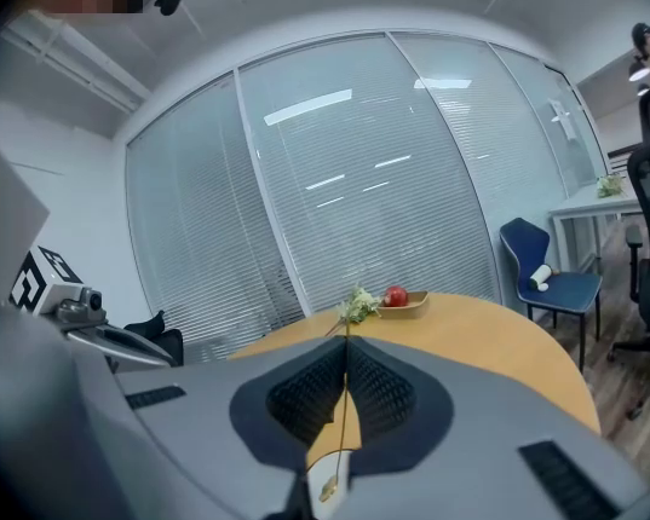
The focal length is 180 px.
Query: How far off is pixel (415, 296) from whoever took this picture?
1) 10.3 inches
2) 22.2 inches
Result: 2
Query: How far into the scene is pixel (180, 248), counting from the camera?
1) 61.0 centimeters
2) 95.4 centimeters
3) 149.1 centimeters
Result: 2
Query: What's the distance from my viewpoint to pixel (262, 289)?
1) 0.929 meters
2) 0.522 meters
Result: 1
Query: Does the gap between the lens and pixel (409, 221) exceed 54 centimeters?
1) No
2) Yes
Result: 2
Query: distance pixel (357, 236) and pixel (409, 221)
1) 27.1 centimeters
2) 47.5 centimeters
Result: 1
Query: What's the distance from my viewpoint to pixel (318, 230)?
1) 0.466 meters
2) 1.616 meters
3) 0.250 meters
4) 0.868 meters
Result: 4
